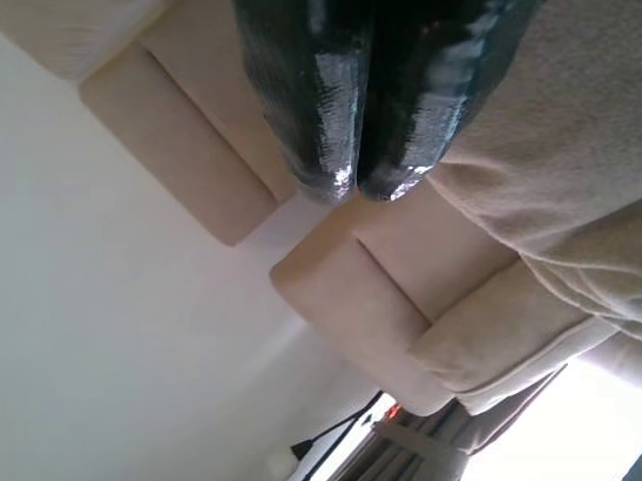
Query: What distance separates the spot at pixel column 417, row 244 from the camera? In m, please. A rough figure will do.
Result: The spot at pixel column 417, row 244 appears at a camera distance of 0.97 metres.
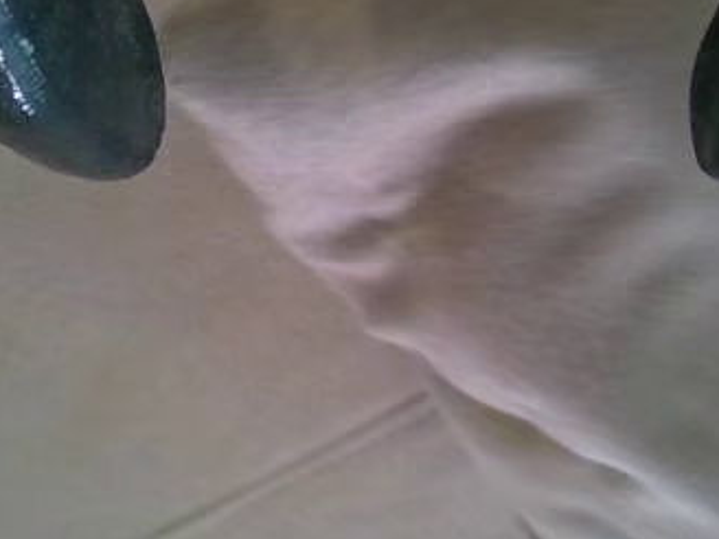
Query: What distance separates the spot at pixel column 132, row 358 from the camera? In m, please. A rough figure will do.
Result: The spot at pixel column 132, row 358 appears at a camera distance of 0.26 metres.
